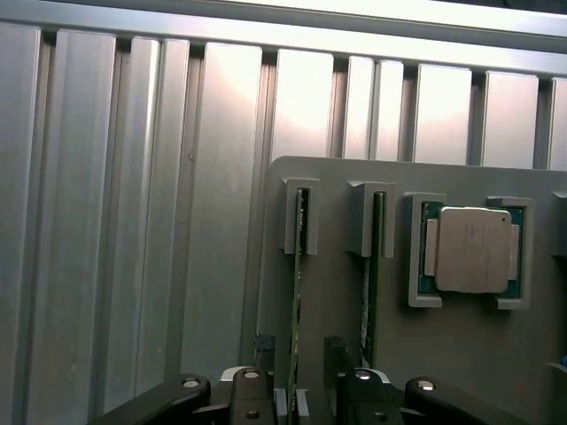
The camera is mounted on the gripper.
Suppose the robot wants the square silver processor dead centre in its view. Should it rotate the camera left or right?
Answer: Right
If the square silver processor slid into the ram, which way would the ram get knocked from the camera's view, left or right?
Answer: Left
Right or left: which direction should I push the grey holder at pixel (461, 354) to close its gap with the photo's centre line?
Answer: Left
